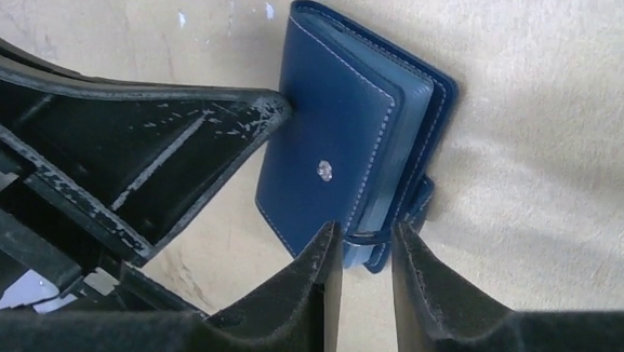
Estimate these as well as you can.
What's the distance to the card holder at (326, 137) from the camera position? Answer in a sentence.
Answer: I'd say 19.0 cm.
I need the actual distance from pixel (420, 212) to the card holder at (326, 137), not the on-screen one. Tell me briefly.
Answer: roughly 4.9 cm
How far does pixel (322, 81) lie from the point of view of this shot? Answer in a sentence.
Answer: It's about 18.3 cm away.
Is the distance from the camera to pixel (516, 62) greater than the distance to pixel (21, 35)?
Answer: nope
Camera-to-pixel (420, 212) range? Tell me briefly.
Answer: Approximately 18.9 cm.
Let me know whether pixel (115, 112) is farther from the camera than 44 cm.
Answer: nope
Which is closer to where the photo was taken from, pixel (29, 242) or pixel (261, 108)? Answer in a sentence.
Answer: It's pixel (29, 242).
